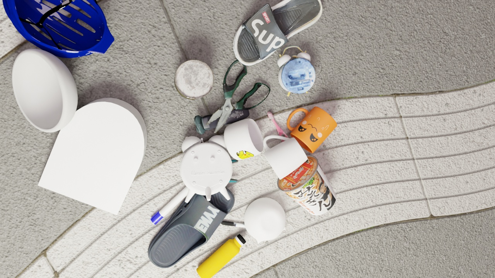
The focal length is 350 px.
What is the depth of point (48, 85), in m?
0.74
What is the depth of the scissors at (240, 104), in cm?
88.2
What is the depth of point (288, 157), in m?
0.87
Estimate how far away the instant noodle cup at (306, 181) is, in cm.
92.4
